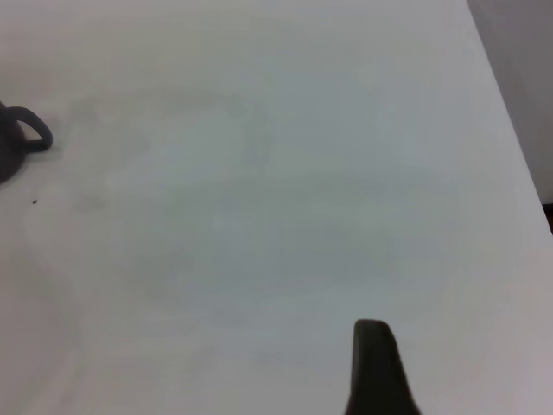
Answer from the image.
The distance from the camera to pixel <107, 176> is 56.2 cm.
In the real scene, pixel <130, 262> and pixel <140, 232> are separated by 3.3 cm, point to point.
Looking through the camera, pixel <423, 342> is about 47.2 cm away.
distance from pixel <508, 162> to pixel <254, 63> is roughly 31.1 cm
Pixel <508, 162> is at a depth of 56.5 cm.
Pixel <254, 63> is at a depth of 63.9 cm.
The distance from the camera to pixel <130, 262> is 51.3 cm.
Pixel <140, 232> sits 52.9 cm from the camera.
